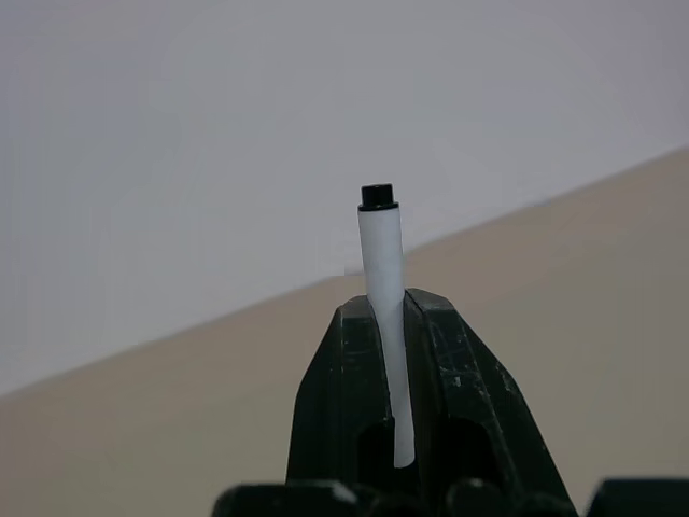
**Question:** What's the distance from my viewpoint to the point at 172,301? I need it in millimeters.
**Answer:** 579 millimeters.

**Question:** how far the point at 200,176 from the point at 510,422
I need it in millimeters.
**Answer:** 538 millimeters.

**Question:** Could you estimate how far the point at 158,302 is from the camera? I need it in millimeters.
**Answer:** 574 millimeters.

**Question:** Where along the depth axis is the point at 510,422, counting from the camera? I need it in millimeters.
**Answer:** 61 millimeters.

**Question:** Depth reading at the point at 200,176? I need it in millimeters.
**Answer:** 542 millimeters.

**Question:** Between the point at 495,391 and the point at 158,302, what's the distance? I need it in millimeters.
**Answer:** 579 millimeters.

